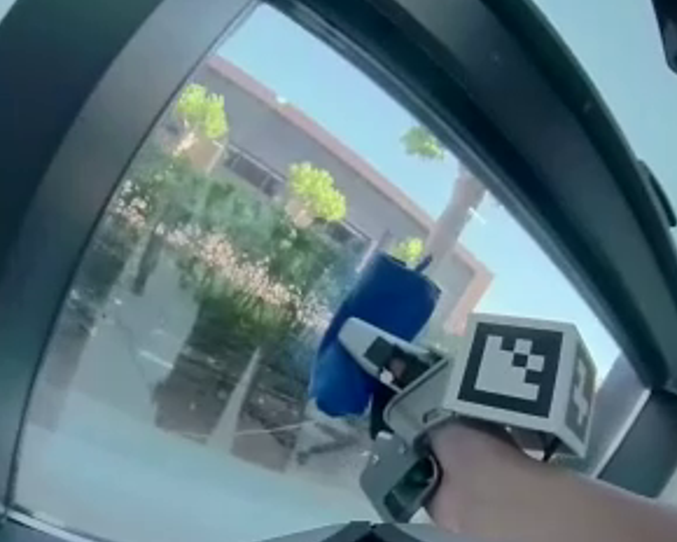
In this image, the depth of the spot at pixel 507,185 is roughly 0.352 m.
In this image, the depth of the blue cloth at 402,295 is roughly 0.288 m.
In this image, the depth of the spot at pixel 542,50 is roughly 0.268 m.
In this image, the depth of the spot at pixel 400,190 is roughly 0.362 m.
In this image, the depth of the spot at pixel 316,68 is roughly 0.315 m.
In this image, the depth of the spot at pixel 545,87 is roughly 0.286 m.
